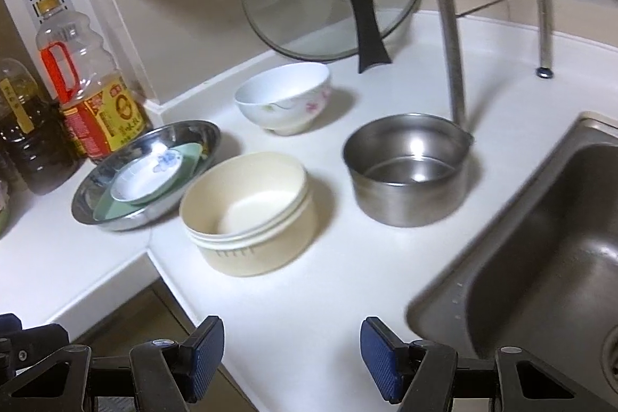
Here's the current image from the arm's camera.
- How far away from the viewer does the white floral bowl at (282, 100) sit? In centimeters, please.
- ~43.2 cm.
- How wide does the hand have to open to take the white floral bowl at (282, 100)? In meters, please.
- ~0.109 m.
